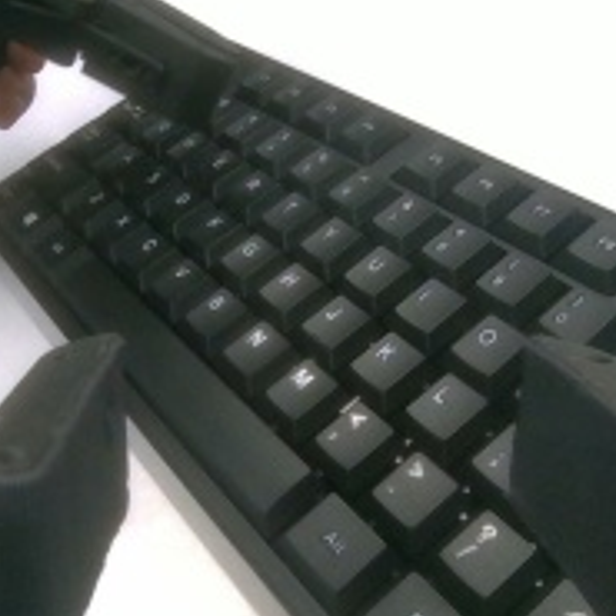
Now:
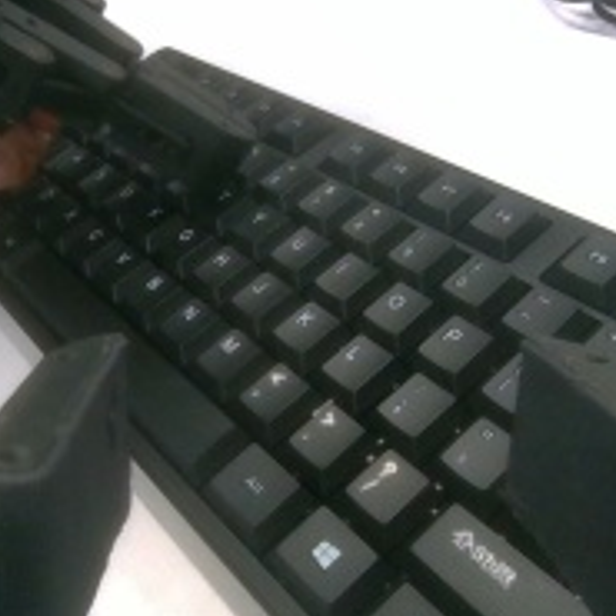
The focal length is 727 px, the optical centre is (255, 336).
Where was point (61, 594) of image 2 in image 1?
on the gripper
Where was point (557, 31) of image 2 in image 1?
out of view
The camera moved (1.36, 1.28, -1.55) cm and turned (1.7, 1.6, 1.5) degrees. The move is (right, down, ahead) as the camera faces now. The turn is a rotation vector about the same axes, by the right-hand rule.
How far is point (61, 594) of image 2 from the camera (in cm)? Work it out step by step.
Same point in image 1: it moves with the camera, so can't triangulate
Depth by eye ≈ 7.1 cm
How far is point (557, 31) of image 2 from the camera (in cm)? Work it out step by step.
Same point in image 1: out of view, so can't triangulate
Depth by eye ≈ 29.0 cm
